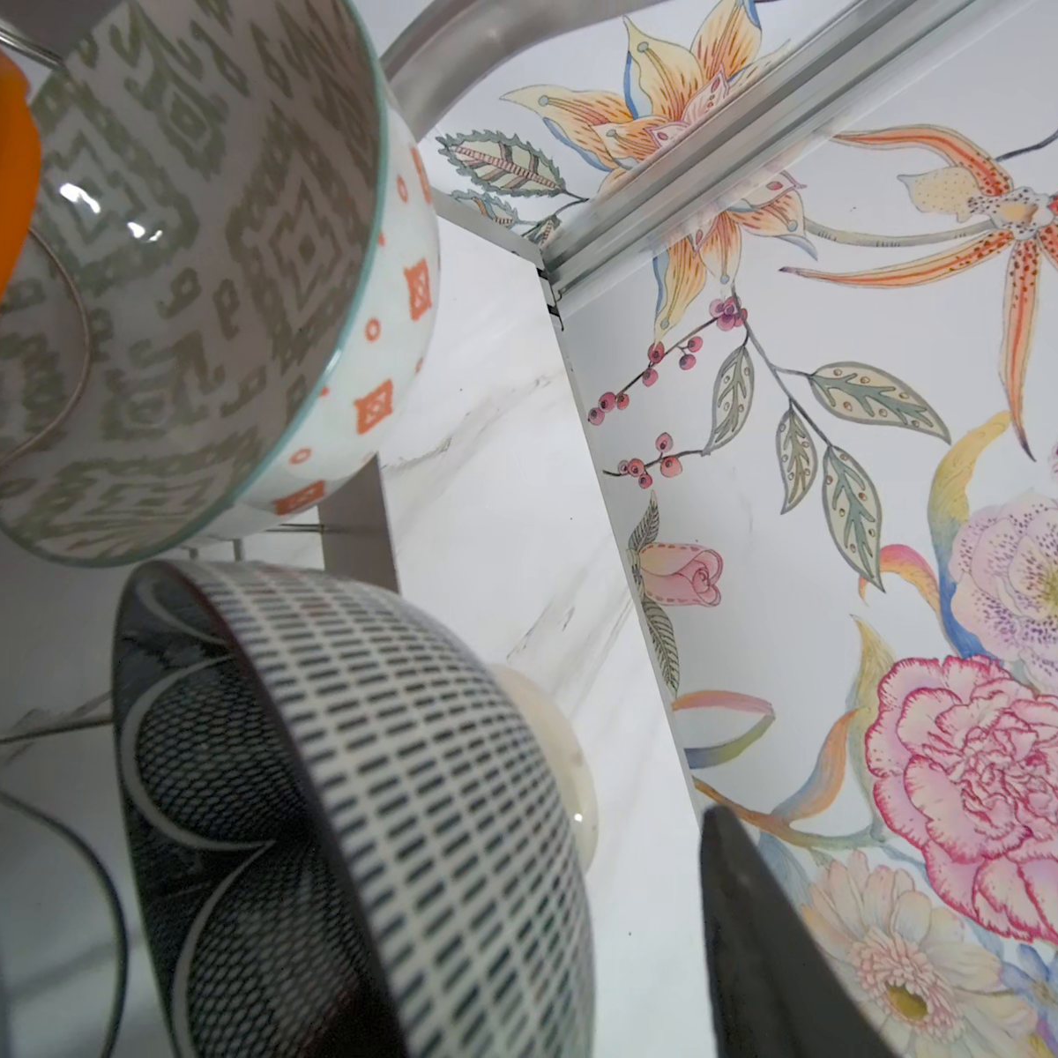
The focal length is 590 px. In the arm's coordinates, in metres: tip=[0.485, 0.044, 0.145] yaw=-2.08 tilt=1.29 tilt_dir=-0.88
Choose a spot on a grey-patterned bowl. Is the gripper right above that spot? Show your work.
Grey-patterned bowl: at (186, 276)
Spot straight below the gripper: (229, 898)
Gap right in the picture: about -0.083 m
Gap up in the picture: about 0.126 m
Picture right, in the arm's axes = (cos(yaw), sin(yaw)) = (cos(-2.08), sin(-2.08)) = (-0.487, -0.873)
Picture up, in the arm's axes = (-sin(yaw), cos(yaw)) = (0.873, -0.487)
Move = gap right * picture right + gap up * picture up = -0.083 * (-0.487, -0.873) + 0.126 * (0.873, -0.487) = (0.150, 0.011) m
Target = tip + move = (0.485, 0.044) + (0.150, 0.011) = (0.635, 0.055) m
Length of the move = sqrt(0.150^2 + 0.011^2) = 0.150 m
Lined up (within 0.02 m)? 0.150 >= 0.02, so no
